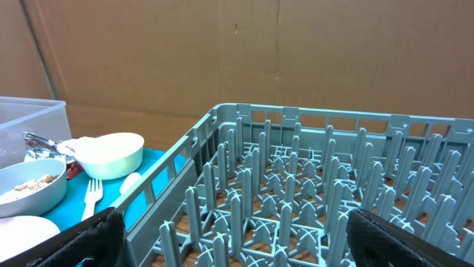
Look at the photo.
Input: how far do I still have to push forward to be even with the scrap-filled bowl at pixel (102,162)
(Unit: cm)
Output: ~27 centimetres
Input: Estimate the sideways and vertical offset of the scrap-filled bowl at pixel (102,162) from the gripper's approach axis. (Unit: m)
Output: left 0.22 metres, down 0.14 metres
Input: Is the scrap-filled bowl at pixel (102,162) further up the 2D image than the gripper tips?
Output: yes
